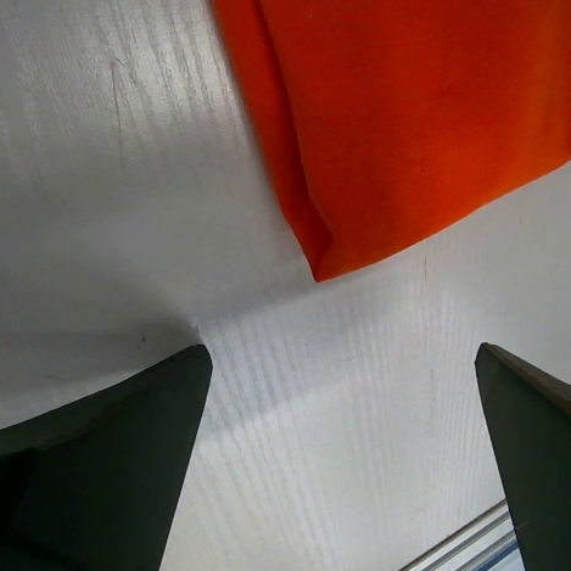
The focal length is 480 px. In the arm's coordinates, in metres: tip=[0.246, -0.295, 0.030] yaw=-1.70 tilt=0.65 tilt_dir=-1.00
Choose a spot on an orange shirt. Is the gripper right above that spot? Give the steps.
Orange shirt: pixel (464, 110)
Where the gripper would land: (295, 326)
Error right in the image ~ 0.046 m
Error up in the image ~ 0.071 m
Image right, in the arm's axes = (cos(yaw), sin(yaw)) = (cos(-1.70), sin(-1.70)) = (-0.129, -0.992)
Image up, in the arm's axes = (-sin(yaw), cos(yaw)) = (0.992, -0.129)
Move = error right * image right + error up * image up = 0.046 * (-0.129, -0.992) + 0.071 * (0.992, -0.129) = (0.064, -0.055) m
Goal = tip + move = (0.246, -0.295) + (0.064, -0.055) = (0.310, -0.350) m
Length of the move = sqrt(0.064**2 + (-0.055)**2) = 0.084 m
Lined up (within 0.02 m)? 0.084 >= 0.02, so no
